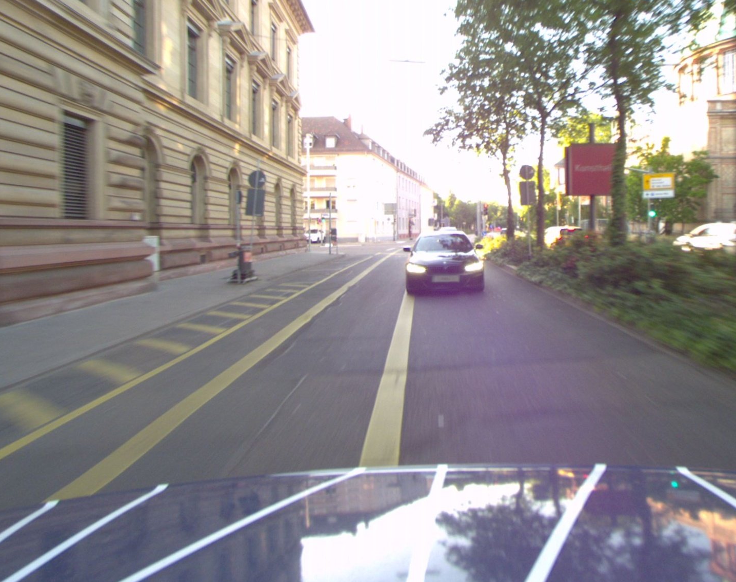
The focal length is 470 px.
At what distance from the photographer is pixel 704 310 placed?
5.69 metres

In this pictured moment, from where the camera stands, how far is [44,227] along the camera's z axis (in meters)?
9.67

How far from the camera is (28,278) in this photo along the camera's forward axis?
9.27m

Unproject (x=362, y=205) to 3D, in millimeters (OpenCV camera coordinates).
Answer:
(-288, -10780, 58524)

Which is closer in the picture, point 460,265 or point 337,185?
point 460,265

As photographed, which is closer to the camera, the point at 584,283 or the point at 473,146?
the point at 584,283

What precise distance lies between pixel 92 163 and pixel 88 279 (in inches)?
99.7

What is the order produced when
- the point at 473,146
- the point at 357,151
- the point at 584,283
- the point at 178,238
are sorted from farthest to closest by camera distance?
the point at 357,151, the point at 473,146, the point at 178,238, the point at 584,283

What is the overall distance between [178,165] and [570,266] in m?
12.8

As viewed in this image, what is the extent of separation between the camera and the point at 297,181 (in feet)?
104

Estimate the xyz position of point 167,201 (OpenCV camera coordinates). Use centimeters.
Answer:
(-610, -289, 1564)

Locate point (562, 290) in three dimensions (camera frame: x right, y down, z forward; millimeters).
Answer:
(4340, 16, 9822)

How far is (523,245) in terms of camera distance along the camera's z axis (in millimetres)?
17157

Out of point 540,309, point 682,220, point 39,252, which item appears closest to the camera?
point 540,309

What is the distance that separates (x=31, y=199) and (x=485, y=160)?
17858 millimetres

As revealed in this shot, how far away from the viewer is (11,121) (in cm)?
875

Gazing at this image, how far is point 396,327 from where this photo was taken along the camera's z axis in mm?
8192

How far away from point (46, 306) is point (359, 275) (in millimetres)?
9851

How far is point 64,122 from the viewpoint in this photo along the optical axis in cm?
1032

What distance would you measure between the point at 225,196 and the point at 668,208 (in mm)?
29541

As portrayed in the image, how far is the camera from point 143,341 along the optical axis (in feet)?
28.4

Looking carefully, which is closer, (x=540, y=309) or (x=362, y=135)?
(x=540, y=309)

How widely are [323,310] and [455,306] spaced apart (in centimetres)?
283
